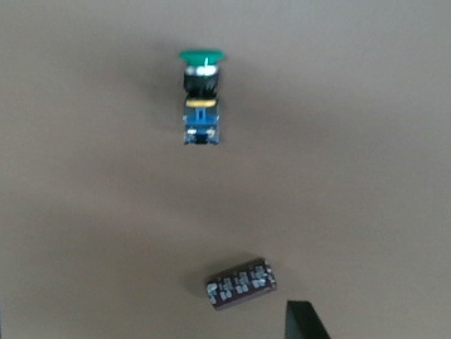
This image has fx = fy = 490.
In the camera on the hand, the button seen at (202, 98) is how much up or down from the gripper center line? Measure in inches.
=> Up by 2.4 inches
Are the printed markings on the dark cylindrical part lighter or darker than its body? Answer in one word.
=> Lighter
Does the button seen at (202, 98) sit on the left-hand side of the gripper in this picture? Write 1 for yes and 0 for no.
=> 0
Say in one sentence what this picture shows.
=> Two small objects, a green-topped part that looks like a push button and a dark cylindrical part with pale markings, lie apart on a plain greyish surface.
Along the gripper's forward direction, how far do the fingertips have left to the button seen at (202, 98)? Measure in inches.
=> 10.0 inches
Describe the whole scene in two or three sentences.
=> A plain grey-beige surface holds two small items. Towards the top is what looks like a push button with a green cap, a black middle and a blue base, and lower down a dark cylinder with pale printed markings lies at a slant. A dark shape, probably a gripper finger, pokes in at the bottom edge.
